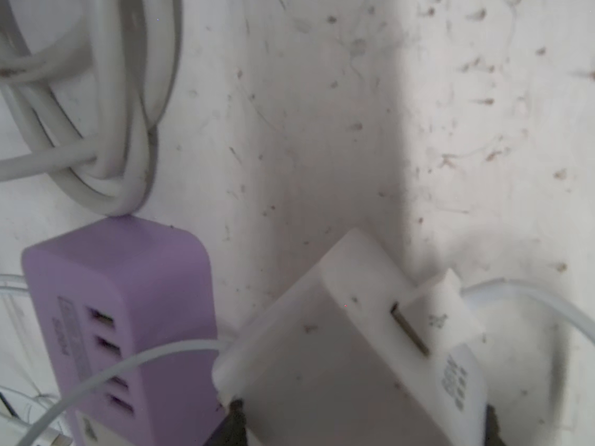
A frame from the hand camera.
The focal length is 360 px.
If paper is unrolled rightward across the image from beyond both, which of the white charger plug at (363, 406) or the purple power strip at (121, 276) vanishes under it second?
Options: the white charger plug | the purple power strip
the white charger plug

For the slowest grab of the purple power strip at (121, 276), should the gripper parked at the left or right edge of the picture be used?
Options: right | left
right

